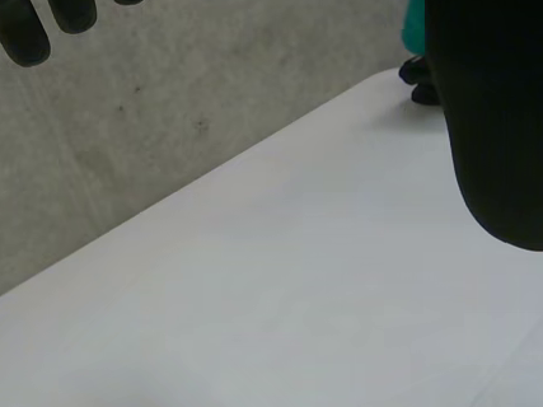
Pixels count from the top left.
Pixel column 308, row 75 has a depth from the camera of 0.916 metres.
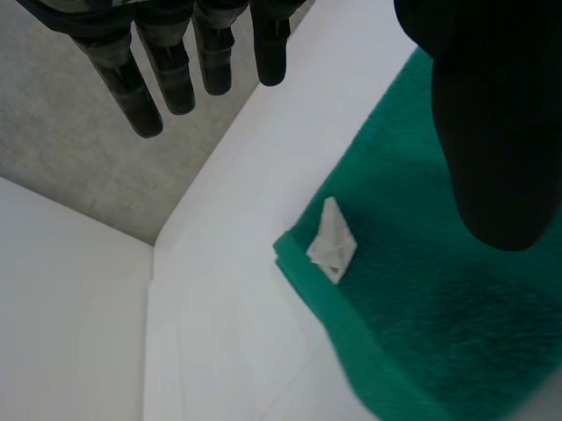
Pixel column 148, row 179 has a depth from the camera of 0.673 metres.
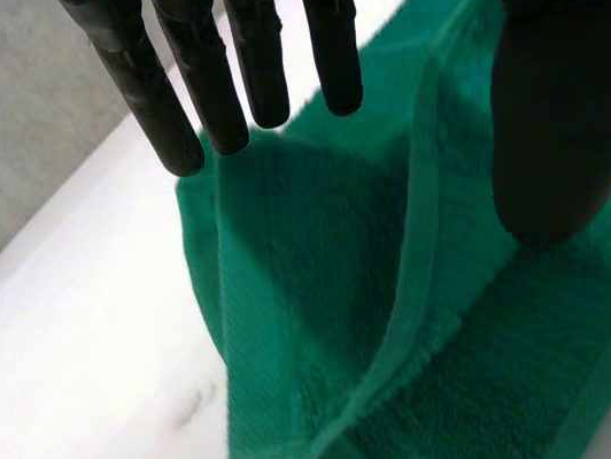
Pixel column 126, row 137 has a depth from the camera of 0.592 metres.
